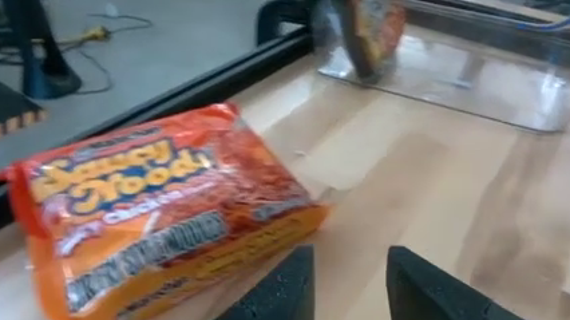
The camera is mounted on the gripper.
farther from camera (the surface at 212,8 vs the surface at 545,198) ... the surface at 212,8
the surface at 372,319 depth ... 0.203 m
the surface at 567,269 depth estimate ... 0.228 m
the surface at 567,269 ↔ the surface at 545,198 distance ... 0.062 m
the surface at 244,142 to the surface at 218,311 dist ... 0.105 m
